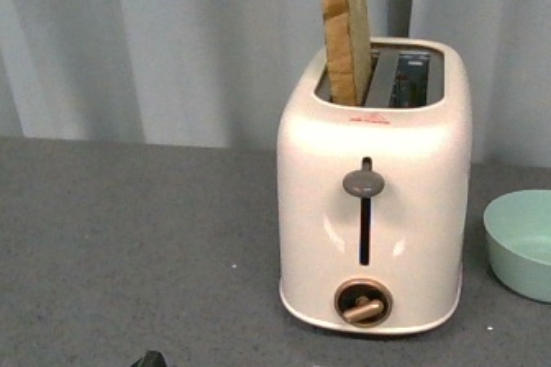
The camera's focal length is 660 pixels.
The true width of the toaster at (373, 176) is 12 centimetres.
